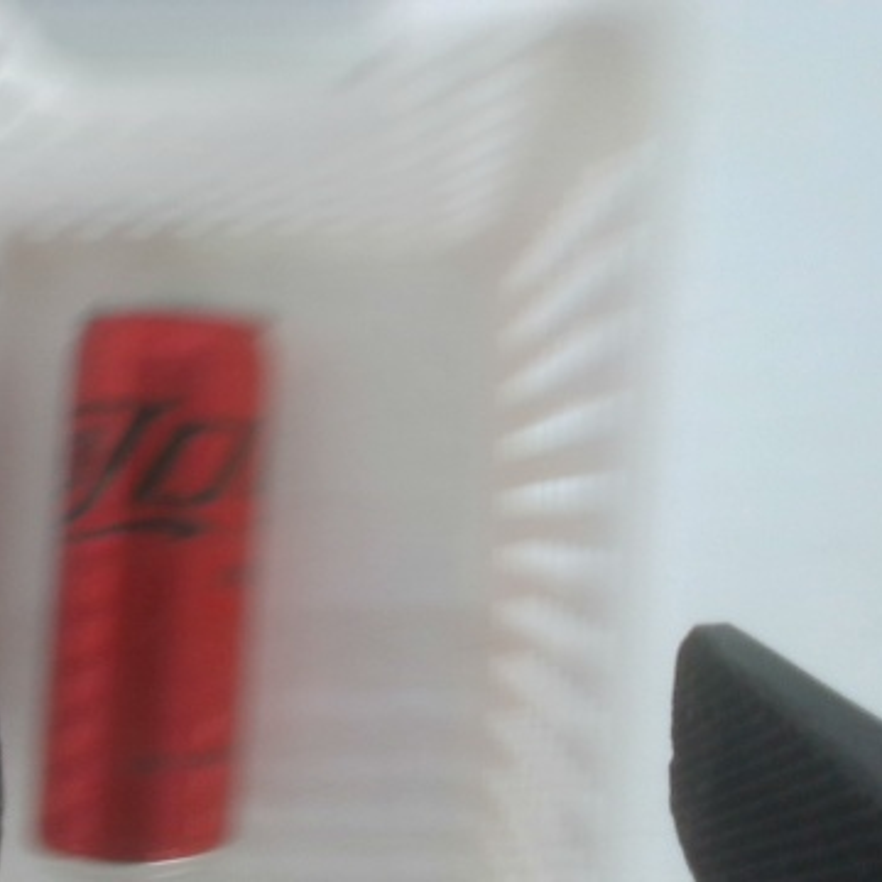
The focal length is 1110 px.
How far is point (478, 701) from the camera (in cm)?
32.5
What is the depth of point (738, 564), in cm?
34.1
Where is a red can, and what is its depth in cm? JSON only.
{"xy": [165, 452], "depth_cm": 27.7}
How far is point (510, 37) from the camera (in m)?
0.23
